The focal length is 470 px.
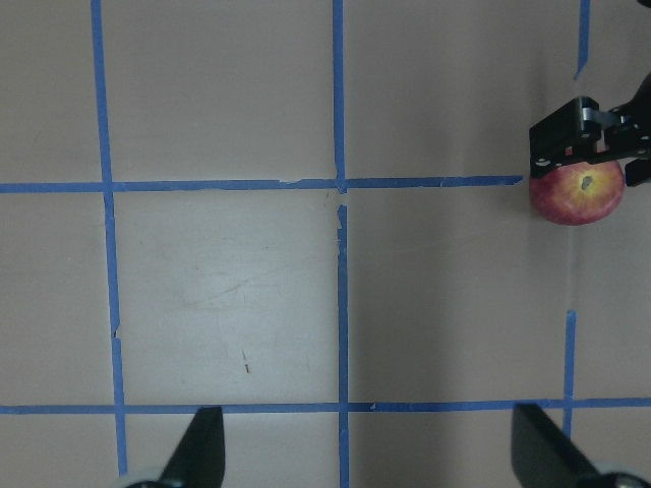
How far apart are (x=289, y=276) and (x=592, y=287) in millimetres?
317

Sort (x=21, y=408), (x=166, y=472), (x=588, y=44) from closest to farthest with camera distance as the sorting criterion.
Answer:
(x=166, y=472) → (x=588, y=44) → (x=21, y=408)

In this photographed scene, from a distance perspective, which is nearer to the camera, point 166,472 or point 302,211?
point 166,472

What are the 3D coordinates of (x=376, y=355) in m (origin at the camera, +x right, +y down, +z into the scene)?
(0.052, 0.117, 0.503)

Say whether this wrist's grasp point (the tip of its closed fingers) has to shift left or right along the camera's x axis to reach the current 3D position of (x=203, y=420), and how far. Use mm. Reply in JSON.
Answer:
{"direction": "left", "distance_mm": 48}

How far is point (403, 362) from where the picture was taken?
0.503 metres

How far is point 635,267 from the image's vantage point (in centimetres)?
49.0

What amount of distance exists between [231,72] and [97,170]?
170 mm

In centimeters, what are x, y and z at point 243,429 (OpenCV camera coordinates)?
(-9.2, 19.9, 51.2)

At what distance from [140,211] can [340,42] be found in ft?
0.873

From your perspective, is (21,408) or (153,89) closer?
(153,89)

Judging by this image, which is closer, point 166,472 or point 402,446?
point 166,472

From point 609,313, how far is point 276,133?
0.396 metres

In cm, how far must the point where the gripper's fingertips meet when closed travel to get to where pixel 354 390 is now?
36.0

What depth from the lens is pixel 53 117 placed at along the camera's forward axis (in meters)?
0.479

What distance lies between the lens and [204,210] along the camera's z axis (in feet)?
1.600

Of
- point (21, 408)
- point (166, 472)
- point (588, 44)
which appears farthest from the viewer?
point (21, 408)

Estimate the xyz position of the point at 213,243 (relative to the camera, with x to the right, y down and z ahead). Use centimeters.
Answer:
(-12.0, -0.3, 49.1)

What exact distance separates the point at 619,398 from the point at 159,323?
49.9cm

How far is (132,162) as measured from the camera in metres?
0.483

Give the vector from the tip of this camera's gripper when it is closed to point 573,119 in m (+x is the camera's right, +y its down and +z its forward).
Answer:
(0.166, -0.150, 0.182)

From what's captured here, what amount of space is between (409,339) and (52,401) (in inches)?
15.40

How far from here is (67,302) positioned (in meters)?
0.498

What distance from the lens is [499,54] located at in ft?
1.541

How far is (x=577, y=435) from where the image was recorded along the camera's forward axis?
51.0 cm

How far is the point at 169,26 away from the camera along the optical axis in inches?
18.46

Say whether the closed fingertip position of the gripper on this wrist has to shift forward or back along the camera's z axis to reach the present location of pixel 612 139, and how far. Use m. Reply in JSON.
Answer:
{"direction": "forward", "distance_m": 0.182}
